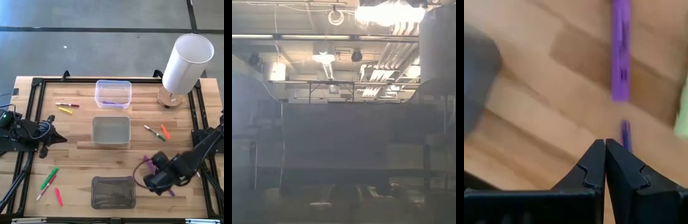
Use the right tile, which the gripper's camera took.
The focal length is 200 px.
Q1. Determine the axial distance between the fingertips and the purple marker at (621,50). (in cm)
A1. Roughly 11.0 centimeters.

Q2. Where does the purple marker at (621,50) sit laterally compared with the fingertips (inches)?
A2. Right by 0.9 inches.

